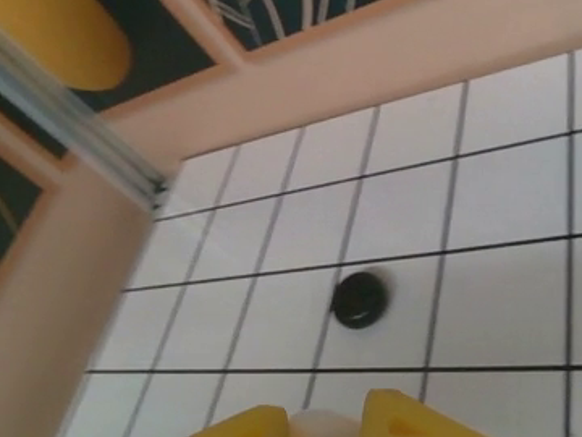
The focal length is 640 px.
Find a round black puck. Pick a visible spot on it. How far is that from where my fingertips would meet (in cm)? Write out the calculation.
Where the fingertips would meet: pixel (324, 436), depth: about 9.3 cm
Round black puck: pixel (359, 298), depth: about 51.7 cm
Ahead = object depth - fingertip depth = 51.7 - 9.3 = 42.4 cm
Right of the fingertips: about 3.8 cm
Down from the fingertips: about 4.4 cm
Straight-line distance = sqrt(ahead^2 + right^2 + down^2) = sqrt(42.4^2 + 3.8^2 + 4.4^2) = 42.8 cm
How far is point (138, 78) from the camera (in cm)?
74.7
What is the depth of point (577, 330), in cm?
41.4
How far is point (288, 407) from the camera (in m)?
0.510
